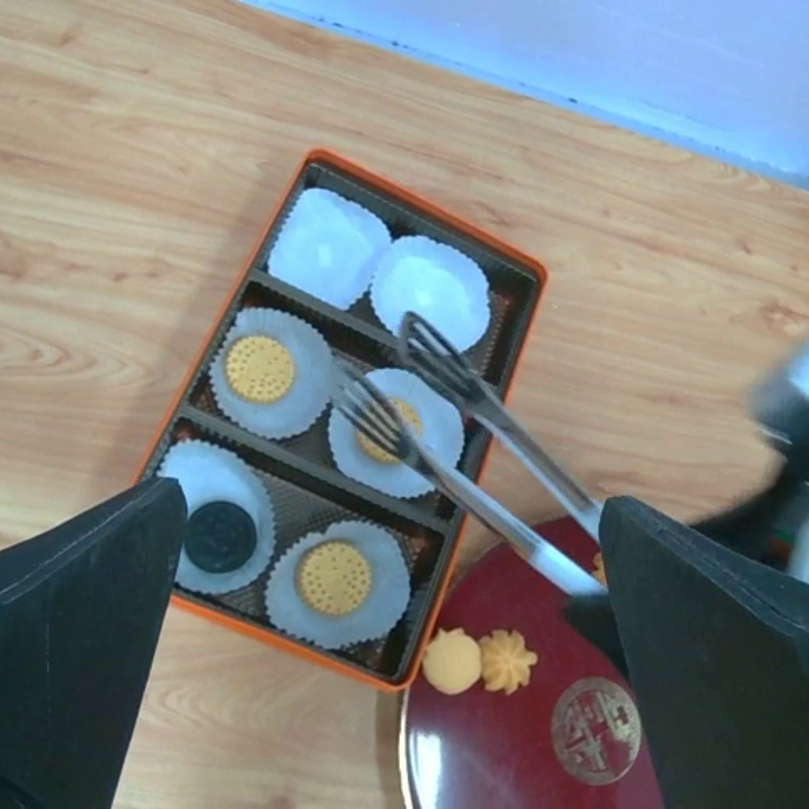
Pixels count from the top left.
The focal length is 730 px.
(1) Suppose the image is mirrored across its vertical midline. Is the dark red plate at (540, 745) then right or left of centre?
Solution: left
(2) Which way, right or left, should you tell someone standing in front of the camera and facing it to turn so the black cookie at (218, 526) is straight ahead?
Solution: right
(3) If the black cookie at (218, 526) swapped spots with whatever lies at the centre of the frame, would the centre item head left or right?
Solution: left
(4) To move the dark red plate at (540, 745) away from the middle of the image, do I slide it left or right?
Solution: right
